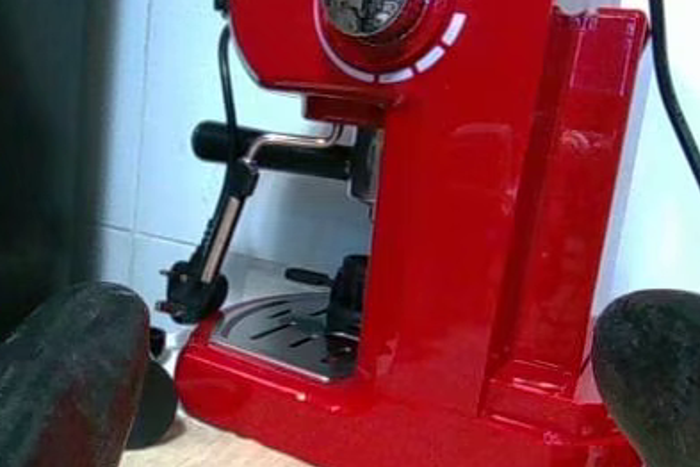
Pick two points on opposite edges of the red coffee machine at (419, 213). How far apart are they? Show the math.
Actual span ≈ 20.6 cm
Edges: (215, 217), (610, 211)
Span in the image = √((610 - 215)² + (217 - 211)²) = 395 px
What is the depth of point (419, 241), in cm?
32.8
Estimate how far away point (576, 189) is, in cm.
32.4
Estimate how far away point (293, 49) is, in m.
0.350
